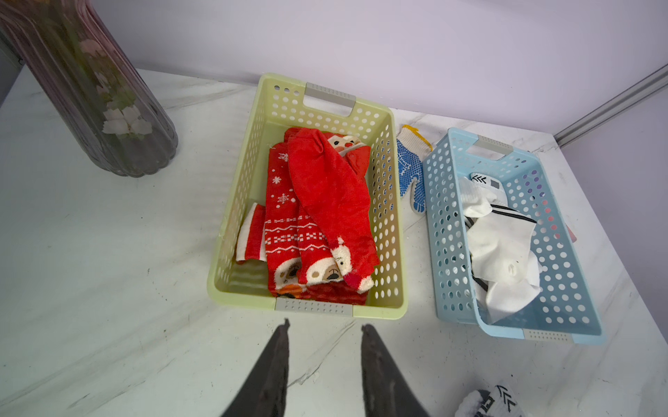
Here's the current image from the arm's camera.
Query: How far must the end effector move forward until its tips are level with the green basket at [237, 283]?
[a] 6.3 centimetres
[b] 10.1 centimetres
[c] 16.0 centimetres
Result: [c] 16.0 centimetres
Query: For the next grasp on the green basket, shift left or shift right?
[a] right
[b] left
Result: [b] left
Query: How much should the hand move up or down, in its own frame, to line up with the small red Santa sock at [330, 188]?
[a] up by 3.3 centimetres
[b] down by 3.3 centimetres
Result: [b] down by 3.3 centimetres
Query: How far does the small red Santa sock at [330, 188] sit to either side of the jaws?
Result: Right by 0.3 centimetres
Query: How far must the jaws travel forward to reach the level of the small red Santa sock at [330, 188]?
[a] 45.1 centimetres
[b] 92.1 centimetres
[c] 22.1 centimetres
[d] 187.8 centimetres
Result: [c] 22.1 centimetres
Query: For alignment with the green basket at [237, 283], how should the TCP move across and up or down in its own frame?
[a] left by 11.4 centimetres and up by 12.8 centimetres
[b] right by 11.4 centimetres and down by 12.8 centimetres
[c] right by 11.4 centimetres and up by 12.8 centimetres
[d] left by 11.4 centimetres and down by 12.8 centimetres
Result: [d] left by 11.4 centimetres and down by 12.8 centimetres
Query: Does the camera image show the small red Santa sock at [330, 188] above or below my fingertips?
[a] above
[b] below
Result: [a] above
